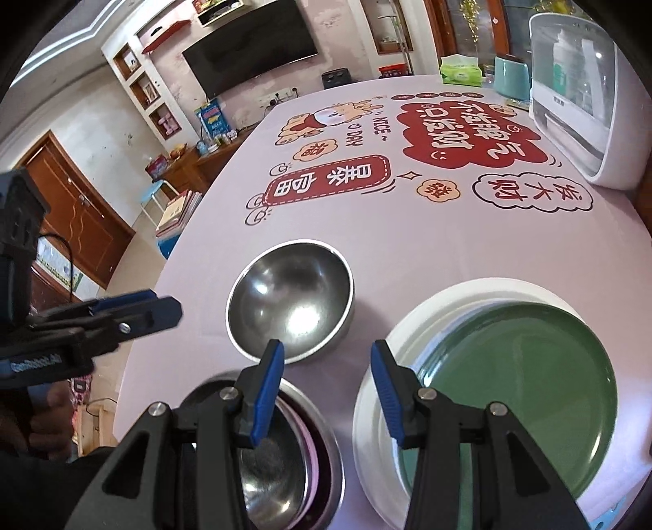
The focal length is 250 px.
1. Quick one: depth of the spot at [252, 316]?
(a) 21.2 centimetres
(b) 40.4 centimetres
(c) 11.1 centimetres
(d) 76.9 centimetres
(a)
2. how far past the spot at [504, 322] is the spot at [451, 185], depth-wise
(a) 13.5 centimetres
(b) 6.3 centimetres
(c) 9.2 centimetres
(a)
3. I want to know how far the spot at [133, 370] is from the camera.
(a) 15.9 centimetres
(b) 51.1 centimetres
(c) 28.5 centimetres
(d) 8.8 centimetres
(c)
4. Is the spot at [452, 265] nearer than 40 centimetres to the camera or not?
(a) No
(b) Yes
(b)
5. Estimate the distance from the camera to the spot at [254, 325].
(a) 20.9 centimetres
(b) 31.8 centimetres
(a)
6. Give me the depth of the spot at [227, 320].
(a) 96.2 centimetres
(b) 43.9 centimetres
(c) 9.1 centimetres
(d) 20.0 centimetres
(d)
